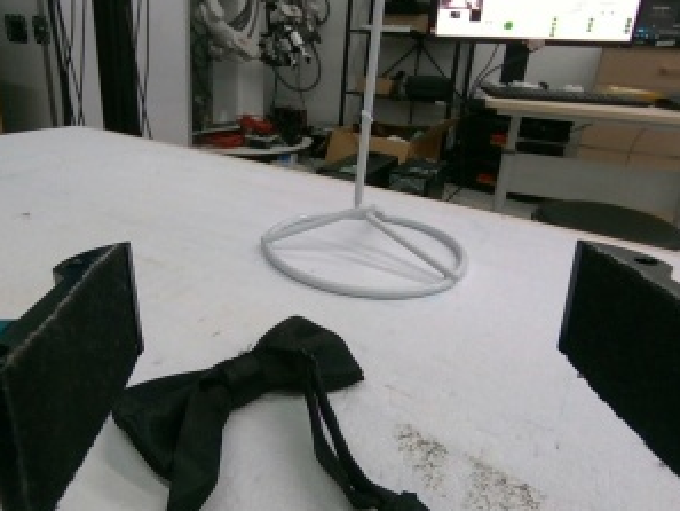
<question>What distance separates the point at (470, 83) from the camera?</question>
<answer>10.2 ft</answer>
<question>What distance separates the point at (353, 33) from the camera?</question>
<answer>10.7 ft</answer>
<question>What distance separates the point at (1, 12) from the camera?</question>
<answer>6.5 ft</answer>
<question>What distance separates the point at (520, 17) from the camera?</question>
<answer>5.2 ft</answer>
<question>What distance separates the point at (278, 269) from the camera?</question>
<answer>1.0 ft</answer>
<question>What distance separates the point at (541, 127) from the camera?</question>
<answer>8.0 ft</answer>
